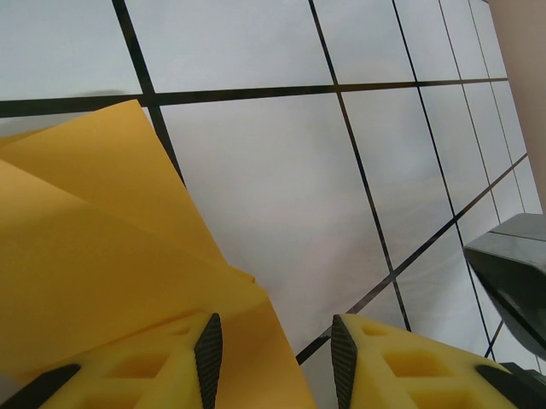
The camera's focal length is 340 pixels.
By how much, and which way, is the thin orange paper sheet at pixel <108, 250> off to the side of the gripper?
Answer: 41 millimeters to the left
